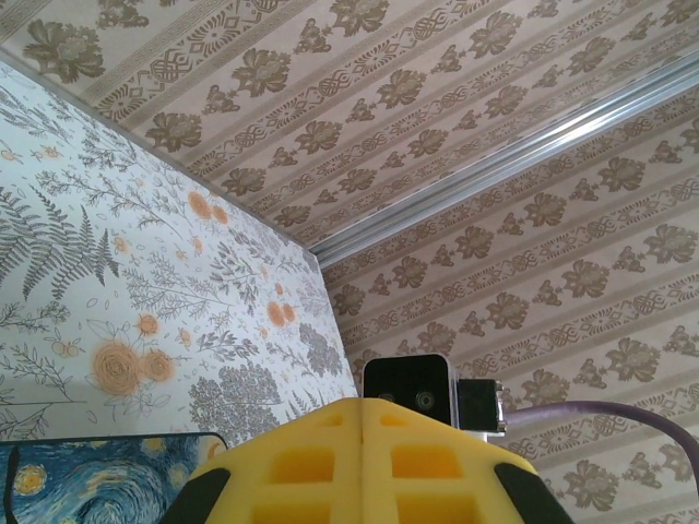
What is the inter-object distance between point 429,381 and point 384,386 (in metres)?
0.021

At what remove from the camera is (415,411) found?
18.7 centimetres

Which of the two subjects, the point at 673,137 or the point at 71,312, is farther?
the point at 673,137

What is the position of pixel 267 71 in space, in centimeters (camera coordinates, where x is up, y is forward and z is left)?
(22.7, 50.3, 10.2)

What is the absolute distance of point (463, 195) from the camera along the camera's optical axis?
824 millimetres

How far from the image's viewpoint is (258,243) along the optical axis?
2.153 ft

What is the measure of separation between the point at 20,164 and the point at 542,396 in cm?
72.5

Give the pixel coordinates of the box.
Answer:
[99, 480]

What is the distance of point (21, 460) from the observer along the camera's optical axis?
0.186 metres

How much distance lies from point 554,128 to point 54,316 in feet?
2.594

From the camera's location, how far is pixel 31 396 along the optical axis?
0.271m

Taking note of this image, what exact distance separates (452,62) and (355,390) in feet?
1.772

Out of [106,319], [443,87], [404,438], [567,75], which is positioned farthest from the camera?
[567,75]

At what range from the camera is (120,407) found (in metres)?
0.325

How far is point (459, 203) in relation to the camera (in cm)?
83.0

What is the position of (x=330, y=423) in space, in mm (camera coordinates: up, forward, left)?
(-30, 80, 4)

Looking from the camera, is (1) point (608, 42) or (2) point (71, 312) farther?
(1) point (608, 42)

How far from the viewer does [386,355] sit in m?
0.804
